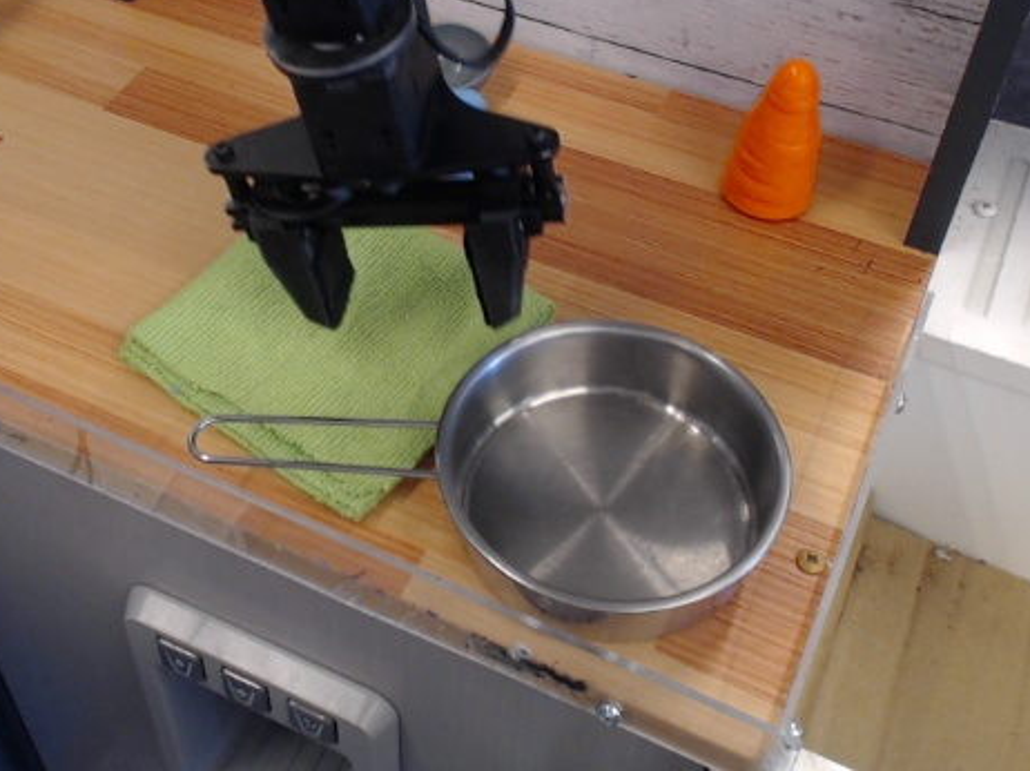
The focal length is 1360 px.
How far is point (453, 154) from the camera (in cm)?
37.3
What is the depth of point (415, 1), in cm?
37.4
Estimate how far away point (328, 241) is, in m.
0.421
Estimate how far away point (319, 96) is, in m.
0.356
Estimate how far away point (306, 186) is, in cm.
40.3
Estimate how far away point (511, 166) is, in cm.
38.1
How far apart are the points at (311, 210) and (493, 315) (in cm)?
6.3
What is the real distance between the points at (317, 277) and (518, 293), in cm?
6.1
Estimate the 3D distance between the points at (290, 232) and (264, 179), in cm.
1.9
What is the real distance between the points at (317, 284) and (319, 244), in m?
0.013
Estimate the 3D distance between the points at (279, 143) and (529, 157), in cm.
7.4
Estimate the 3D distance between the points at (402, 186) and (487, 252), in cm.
3.2
